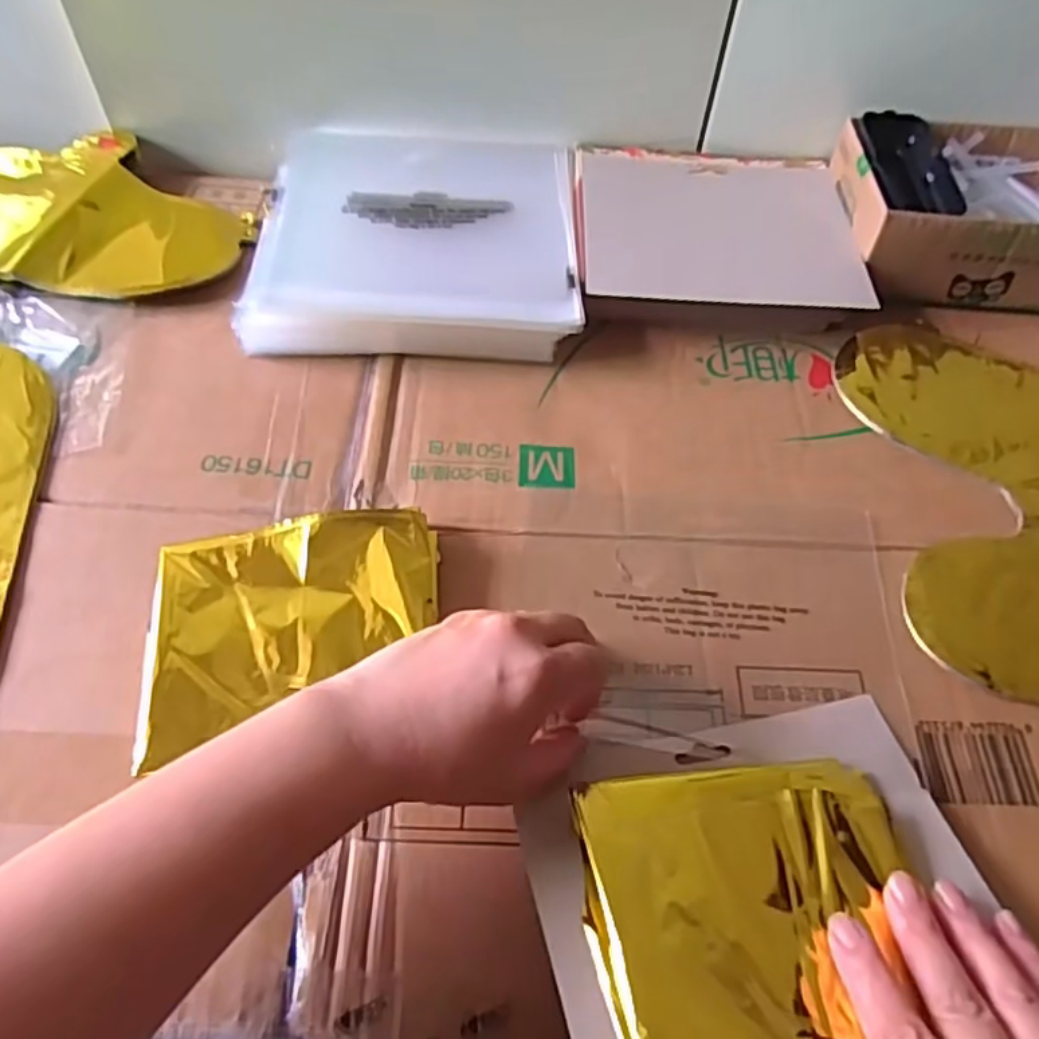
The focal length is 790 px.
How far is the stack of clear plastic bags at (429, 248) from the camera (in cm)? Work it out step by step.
Edges: (235, 305), (583, 316)
Real size: about 25.0 cm
Size in the image = sqrt((583 - 235)^2 + (316 - 305)^2) = 348 px
Distance from the camera = focal length * real size / size in the image = 790 * 25.0 / 348 = 56.8 cm
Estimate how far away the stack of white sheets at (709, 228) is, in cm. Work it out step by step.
Edges: (578, 243), (865, 263)
Real size: about 20.6 cm
Size in the image = sqrt((865 - 578)^2 + (263 - 243)^2) = 288 px
Distance from the camera = focal length * real size / size in the image = 790 * 20.6 / 288 = 56.5 cm
